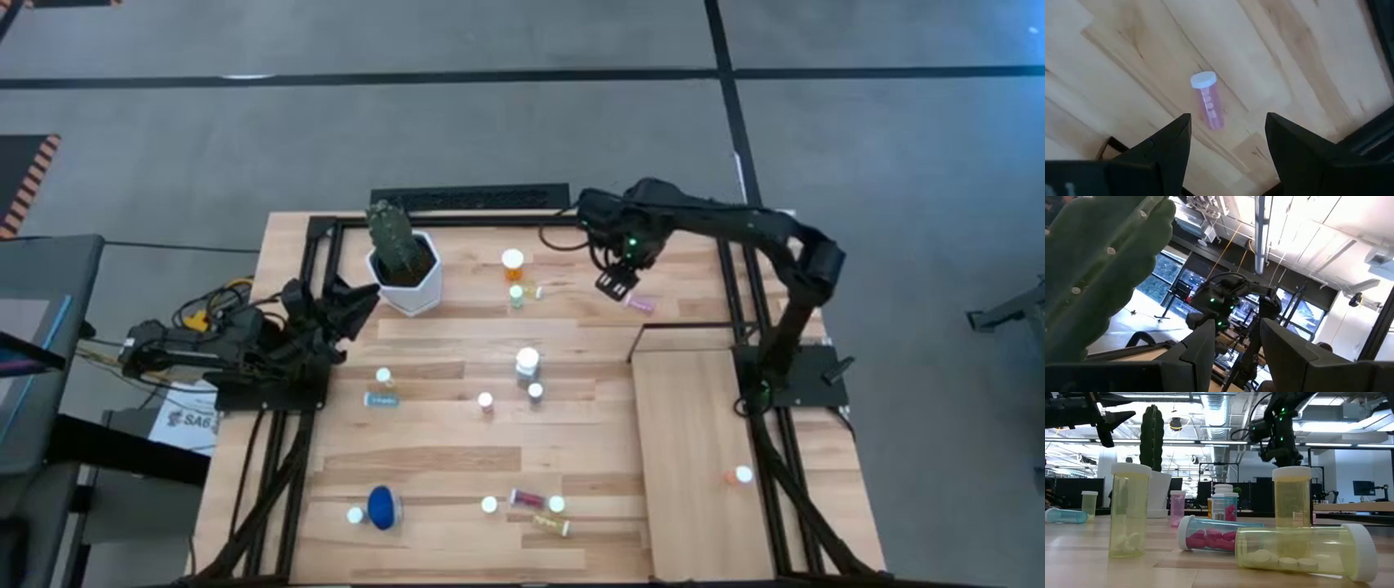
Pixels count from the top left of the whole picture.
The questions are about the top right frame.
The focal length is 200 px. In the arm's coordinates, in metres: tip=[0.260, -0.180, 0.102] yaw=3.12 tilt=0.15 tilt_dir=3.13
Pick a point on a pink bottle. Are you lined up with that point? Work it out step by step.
Pink bottle: at (1208, 101)
Spot straight below the gripper: (1205, 70)
Error right in the picture ≈ 0.004 m
Error up in the picture ≈ -0.038 m
Picture right, in the arm's axes = (cos(yaw), sin(yaw)) = (cos(3.12), sin(3.12)) = (-1.000, 0.022)
Picture up, in the arm's axes = (-sin(yaw), cos(yaw)) = (-0.022, -1.000)
Move = error right × picture right + error up × picture up = 0.004 × (-1.000, 0.022) + (-0.038) × (-0.022, -1.000) = (-0.003, 0.038) m
New position = tip + move = (0.260, -0.180) + (-0.003, 0.038) = (0.257, -0.142) m
Length of the move = √((-0.003)² + 0.038²) = 0.038 m
Lined up (within 0.02 m)? 0.038 ≥ 0.02, so no
